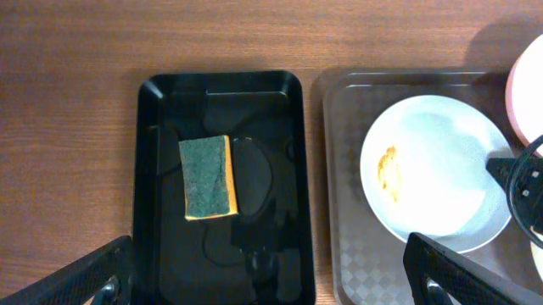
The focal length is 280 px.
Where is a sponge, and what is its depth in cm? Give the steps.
Position in the image: (209, 177)
Endpoints: (203, 138), (211, 218)
Size in the image = √((211 − 203)² + (218 − 138)²) = 80 px
Real size ≈ 9.0 cm
Distance from the camera = focal length × real size / size in the image = 280 × 9.0 / 80 = 31.5 cm
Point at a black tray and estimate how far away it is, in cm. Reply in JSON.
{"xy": [161, 93], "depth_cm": 34.5}
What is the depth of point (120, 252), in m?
0.09
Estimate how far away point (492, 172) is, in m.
0.33
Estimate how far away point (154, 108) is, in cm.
34.1
